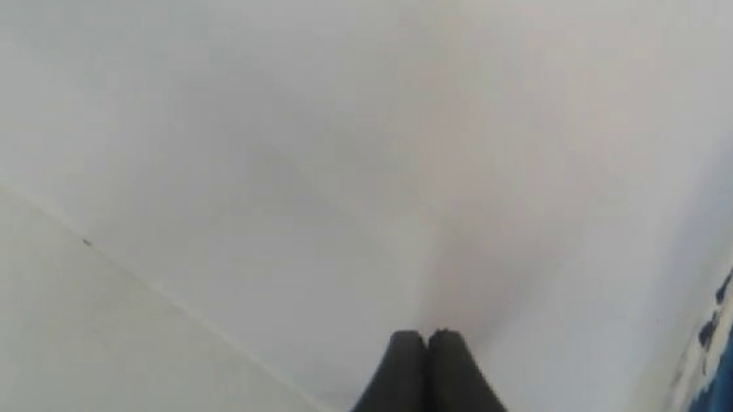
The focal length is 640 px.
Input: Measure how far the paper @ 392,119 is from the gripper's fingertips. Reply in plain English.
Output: That's about 5.5 centimeters.
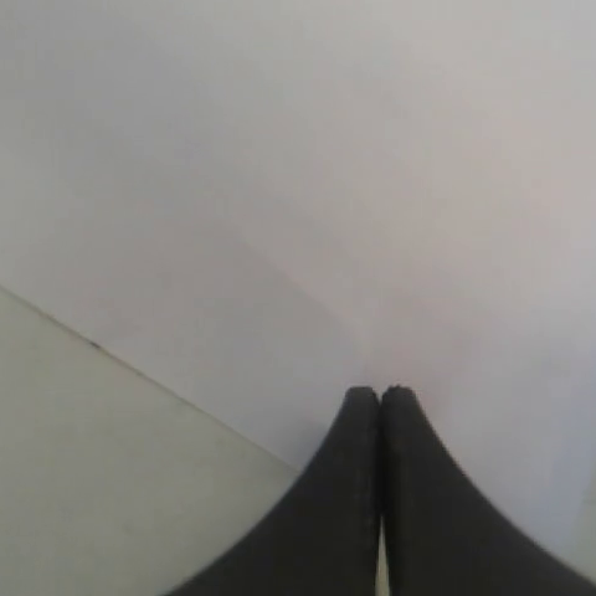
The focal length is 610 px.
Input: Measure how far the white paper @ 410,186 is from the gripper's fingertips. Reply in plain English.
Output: That's about 5.6 centimeters.
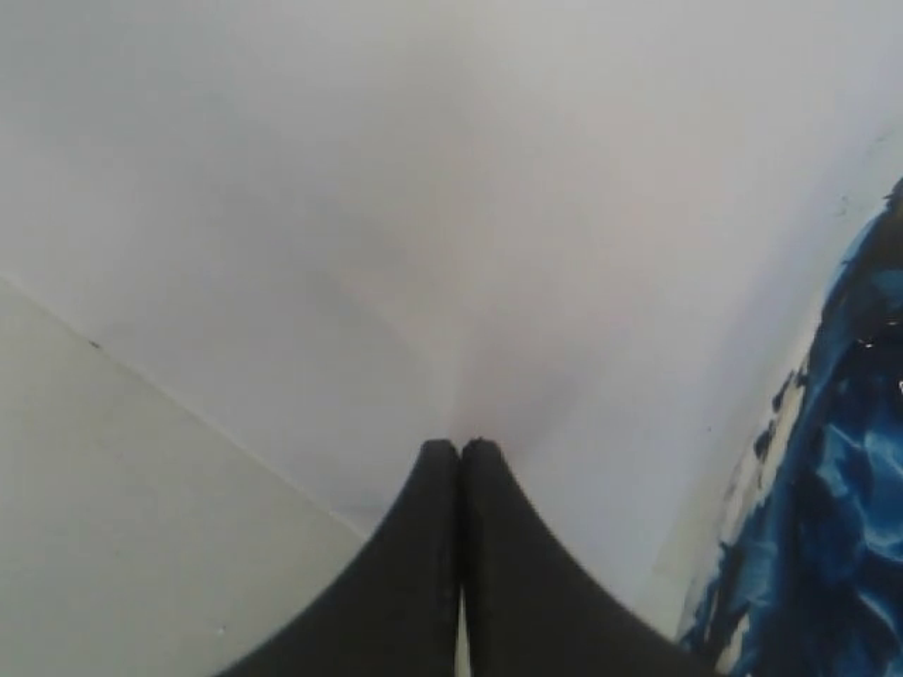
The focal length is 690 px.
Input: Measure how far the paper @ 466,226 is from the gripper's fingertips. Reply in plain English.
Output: That's about 5.3 centimeters.
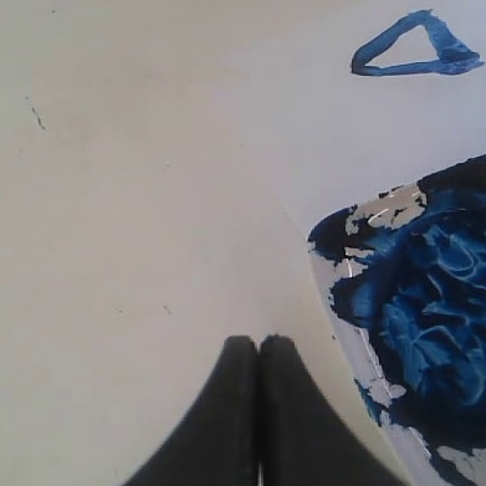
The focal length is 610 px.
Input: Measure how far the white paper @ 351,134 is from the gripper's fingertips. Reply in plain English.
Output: That's about 37.4 centimeters.
